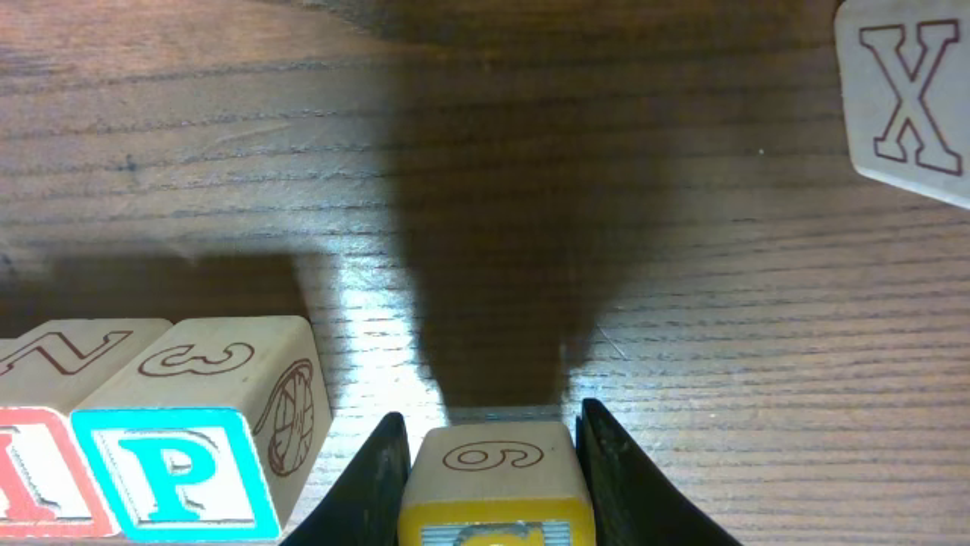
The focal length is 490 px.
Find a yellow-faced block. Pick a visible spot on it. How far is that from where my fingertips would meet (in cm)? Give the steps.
Where the fingertips would meet: pixel (479, 451), depth ≈ 9.5 cm
Yellow-faced block: pixel (496, 493), depth ≈ 7.6 cm
Forward = object depth - fingertip depth = 7.6 - 9.5 = -1.9 cm
Right of the fingertips ≈ 0.3 cm
Down from the fingertips ≈ 0.0 cm
Total distance = sqrt(forward^2 + right^2 + down^2) = sqrt((-1.9)^2 + 0.3^2 + 0.0^2) = 1.9 cm
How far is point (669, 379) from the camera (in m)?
0.11
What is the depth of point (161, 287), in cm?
10.2
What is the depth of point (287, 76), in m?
0.09
